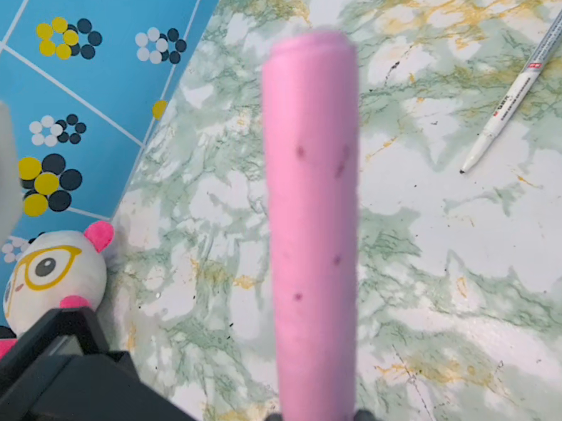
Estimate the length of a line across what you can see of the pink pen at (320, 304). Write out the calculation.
Real size: about 1.2 cm
Edges: (274, 306), (355, 304)
Apparent size = sqrt((355 - 274)^2 + (306 - 304)^2) = 81 px
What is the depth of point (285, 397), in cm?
7.4
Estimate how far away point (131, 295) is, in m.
0.506
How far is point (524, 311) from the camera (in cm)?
26.8
